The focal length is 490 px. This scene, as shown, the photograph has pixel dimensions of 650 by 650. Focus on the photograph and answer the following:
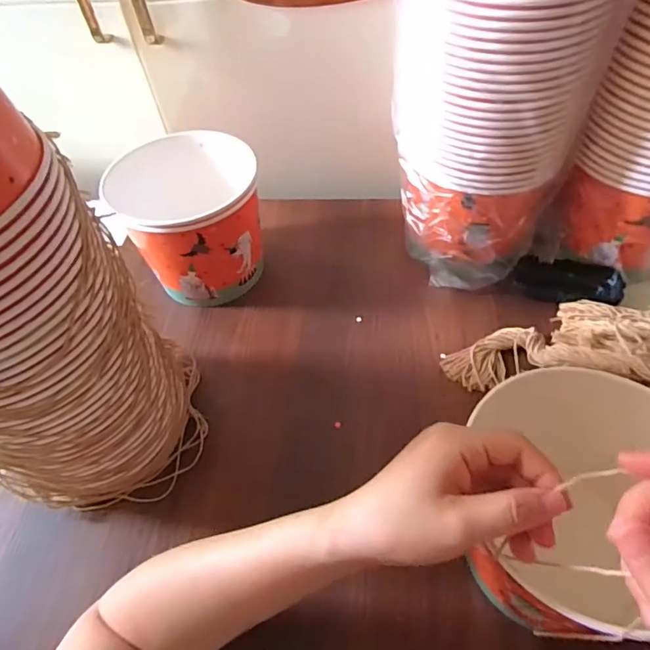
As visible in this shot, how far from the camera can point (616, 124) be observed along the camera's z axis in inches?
17.28

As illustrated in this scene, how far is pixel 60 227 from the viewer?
30.8 cm

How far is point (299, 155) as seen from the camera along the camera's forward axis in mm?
811

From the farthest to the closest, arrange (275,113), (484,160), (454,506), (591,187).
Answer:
(275,113)
(591,187)
(484,160)
(454,506)

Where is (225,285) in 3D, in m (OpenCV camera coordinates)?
(-0.116, -0.047, 0.573)

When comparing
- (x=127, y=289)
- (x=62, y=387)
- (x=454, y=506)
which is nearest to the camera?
(x=454, y=506)

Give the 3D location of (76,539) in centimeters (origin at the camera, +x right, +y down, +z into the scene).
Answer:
(-21.7, 18.7, 42.7)

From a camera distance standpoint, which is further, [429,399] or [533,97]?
[429,399]

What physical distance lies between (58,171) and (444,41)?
0.31 metres

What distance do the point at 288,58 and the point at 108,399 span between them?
57.4 cm

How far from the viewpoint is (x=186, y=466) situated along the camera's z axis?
1.533 feet

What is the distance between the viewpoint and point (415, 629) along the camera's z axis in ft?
1.24

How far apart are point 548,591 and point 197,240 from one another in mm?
419

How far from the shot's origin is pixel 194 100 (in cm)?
66.8

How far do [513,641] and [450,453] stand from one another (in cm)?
22.2

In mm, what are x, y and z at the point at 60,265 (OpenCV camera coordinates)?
(-169, -38, 311)

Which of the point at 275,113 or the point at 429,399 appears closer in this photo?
the point at 429,399

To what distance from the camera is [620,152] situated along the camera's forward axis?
45.0 centimetres

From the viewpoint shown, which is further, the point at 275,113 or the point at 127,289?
the point at 275,113

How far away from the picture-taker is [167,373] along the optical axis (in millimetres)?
455

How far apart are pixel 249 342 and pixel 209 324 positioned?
0.198 ft

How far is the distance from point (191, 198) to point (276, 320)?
0.606 ft

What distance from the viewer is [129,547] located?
1.403ft
